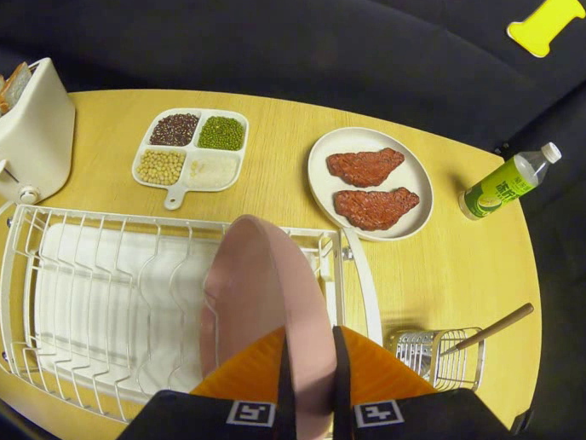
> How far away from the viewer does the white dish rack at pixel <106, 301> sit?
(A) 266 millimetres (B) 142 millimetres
(A)
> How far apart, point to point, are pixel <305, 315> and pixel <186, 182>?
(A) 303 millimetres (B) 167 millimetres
(A)
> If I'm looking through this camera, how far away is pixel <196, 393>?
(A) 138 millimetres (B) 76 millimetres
(B)
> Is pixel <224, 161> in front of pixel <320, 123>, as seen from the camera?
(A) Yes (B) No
(A)
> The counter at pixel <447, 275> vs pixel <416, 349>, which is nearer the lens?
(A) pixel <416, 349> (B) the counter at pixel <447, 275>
(A)
